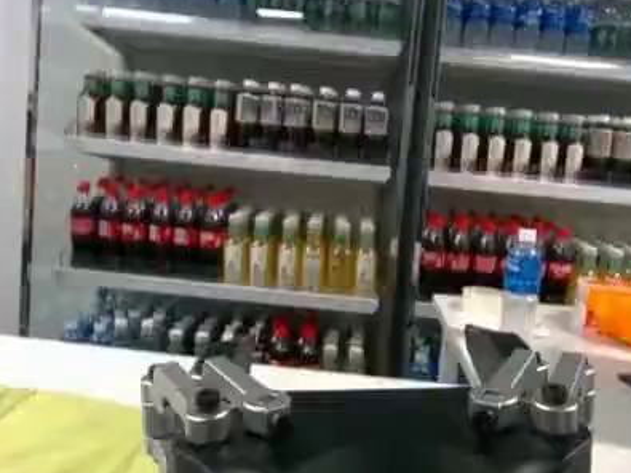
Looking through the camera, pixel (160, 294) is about 163 cm away.
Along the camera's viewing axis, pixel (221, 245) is 144 cm out.
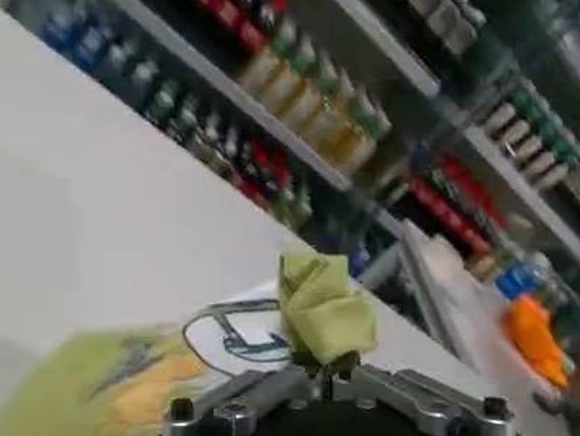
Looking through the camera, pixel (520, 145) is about 144 cm away.
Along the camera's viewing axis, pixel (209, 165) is 130 cm out.
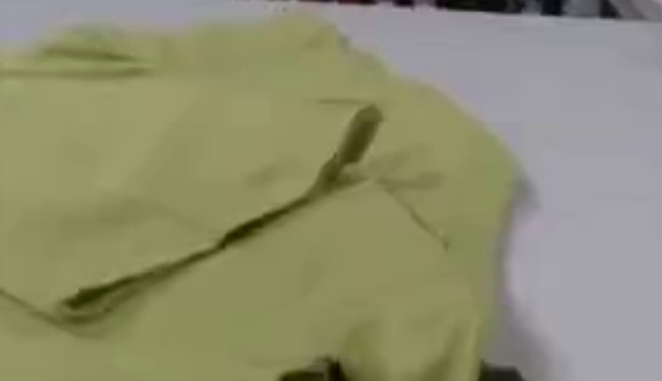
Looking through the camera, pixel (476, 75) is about 40 cm away.
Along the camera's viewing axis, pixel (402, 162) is 33 cm out.
